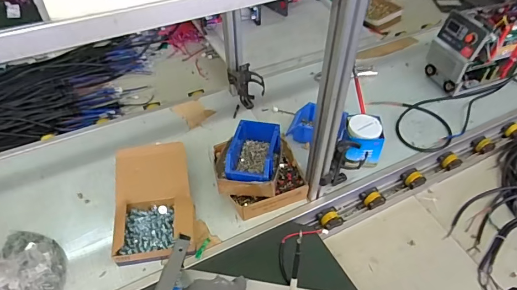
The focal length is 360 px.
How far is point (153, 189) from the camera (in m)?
0.794
